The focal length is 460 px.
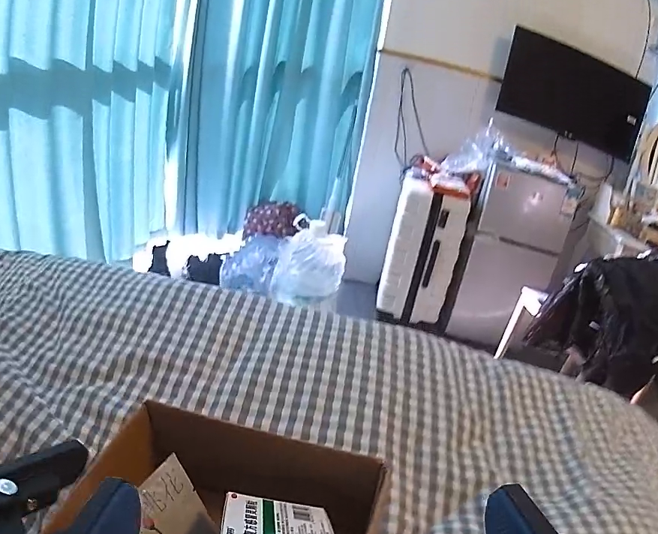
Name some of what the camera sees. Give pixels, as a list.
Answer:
- open cardboard box (354, 526)

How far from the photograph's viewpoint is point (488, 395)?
59.1 centimetres

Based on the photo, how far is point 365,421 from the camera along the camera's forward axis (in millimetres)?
501

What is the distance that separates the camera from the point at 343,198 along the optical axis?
2324mm

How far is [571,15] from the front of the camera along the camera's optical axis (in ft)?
5.625

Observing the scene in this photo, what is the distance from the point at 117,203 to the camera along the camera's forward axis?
1.771 m

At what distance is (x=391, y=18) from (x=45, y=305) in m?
1.913

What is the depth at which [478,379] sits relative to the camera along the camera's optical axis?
613mm

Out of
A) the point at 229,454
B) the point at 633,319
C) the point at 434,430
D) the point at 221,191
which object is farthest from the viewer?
the point at 221,191

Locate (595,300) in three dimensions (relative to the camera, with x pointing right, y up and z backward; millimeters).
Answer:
(768, -64, -1180)

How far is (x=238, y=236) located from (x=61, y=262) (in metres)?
1.762

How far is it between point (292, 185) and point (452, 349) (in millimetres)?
1863

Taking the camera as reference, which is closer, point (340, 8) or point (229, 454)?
point (229, 454)

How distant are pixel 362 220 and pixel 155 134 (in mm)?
1082

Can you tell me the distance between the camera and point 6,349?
0.512 m

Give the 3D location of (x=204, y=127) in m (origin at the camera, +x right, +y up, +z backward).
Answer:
(-0.618, 0.732, -2.236)

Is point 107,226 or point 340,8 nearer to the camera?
point 107,226

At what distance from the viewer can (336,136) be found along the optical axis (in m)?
2.265
